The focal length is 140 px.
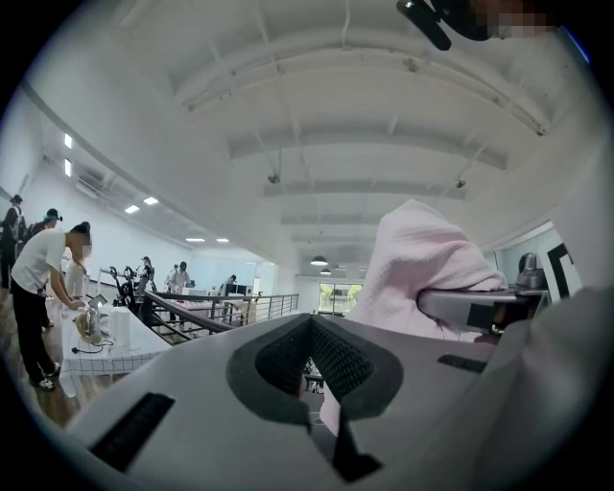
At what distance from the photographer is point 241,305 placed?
3.566 metres

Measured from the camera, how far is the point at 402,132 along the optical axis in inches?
69.10

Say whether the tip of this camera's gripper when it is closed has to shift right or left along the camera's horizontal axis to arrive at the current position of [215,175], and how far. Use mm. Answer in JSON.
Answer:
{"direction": "left", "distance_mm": 1626}

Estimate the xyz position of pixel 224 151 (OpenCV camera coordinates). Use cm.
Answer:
(-152.4, -167.5, 216.3)

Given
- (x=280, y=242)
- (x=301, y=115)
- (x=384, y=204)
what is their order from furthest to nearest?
(x=280, y=242), (x=384, y=204), (x=301, y=115)

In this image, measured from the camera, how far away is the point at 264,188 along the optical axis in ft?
11.532

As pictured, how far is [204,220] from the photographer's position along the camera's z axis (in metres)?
2.060

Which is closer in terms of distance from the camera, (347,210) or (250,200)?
(250,200)

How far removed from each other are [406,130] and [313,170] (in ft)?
6.361

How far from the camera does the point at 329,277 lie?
21.125ft

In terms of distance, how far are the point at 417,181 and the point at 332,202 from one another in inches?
89.88

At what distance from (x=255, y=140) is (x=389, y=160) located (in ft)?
8.310

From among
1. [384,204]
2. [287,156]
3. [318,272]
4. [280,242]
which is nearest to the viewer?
[287,156]

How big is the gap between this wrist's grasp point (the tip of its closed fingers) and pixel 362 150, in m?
2.745

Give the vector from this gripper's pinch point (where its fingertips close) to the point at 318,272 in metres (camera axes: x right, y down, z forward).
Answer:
(0.422, 1.327, 6.369)

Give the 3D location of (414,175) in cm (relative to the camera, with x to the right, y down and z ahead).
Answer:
(236.7, -148.8, 262.7)

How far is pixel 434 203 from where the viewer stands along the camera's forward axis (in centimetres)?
329.2

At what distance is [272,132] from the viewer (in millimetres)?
2015

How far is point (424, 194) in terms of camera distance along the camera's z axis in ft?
9.708

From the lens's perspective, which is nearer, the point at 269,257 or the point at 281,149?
the point at 281,149

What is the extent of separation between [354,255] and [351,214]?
228.3cm

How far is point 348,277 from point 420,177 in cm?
485.7

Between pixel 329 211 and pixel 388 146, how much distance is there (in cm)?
277.1

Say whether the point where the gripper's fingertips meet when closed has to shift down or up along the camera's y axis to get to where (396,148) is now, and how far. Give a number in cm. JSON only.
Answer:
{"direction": "up", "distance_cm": 160.8}

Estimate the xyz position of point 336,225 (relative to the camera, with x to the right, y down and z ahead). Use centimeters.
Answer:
(97.3, -59.2, 500.5)

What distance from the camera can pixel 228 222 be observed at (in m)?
2.636

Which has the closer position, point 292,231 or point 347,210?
point 347,210
